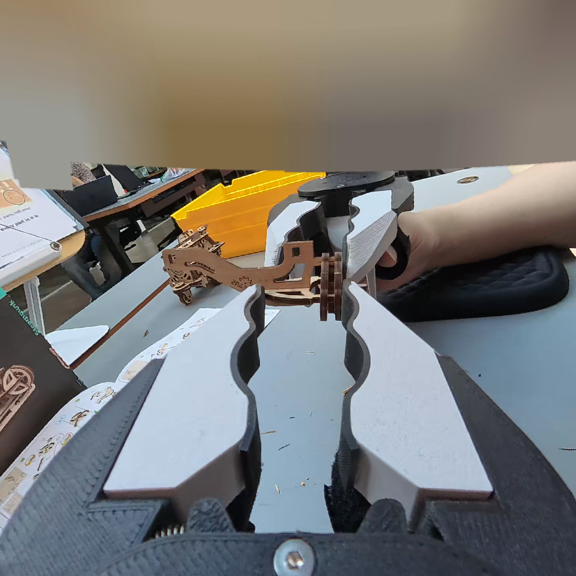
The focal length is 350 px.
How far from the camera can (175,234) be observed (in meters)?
4.16

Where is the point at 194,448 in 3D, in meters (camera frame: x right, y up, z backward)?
(-0.019, -0.033, -0.069)

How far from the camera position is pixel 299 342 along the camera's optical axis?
0.35m

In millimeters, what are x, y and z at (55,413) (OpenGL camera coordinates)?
(-237, -133, -362)

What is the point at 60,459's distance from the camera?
0.07 m

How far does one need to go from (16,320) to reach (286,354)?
259mm

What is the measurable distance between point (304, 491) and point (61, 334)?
1.754 ft

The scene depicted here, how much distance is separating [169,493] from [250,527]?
0.568 ft

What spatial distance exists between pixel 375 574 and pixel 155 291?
642mm

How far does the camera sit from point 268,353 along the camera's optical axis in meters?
0.35

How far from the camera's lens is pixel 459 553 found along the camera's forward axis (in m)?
0.05

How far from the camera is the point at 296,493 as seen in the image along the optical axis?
0.21 m

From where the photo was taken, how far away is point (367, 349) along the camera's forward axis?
0.09 m

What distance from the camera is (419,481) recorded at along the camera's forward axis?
0.196 ft

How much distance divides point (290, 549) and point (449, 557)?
2.3 cm

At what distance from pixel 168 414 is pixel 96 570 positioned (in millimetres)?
30

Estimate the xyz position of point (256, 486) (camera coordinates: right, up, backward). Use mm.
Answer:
(-20, -130, -217)

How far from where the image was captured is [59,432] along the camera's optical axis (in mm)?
324
